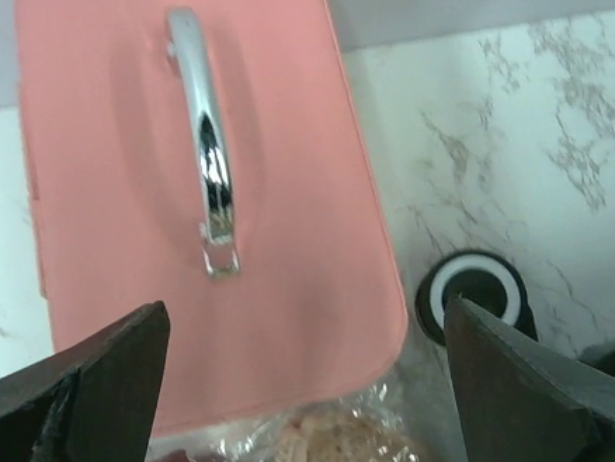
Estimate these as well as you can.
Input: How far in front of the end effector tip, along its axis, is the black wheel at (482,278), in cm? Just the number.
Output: 8.9
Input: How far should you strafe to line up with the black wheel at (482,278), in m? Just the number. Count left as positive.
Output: -0.091
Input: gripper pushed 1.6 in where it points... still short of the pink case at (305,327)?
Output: No
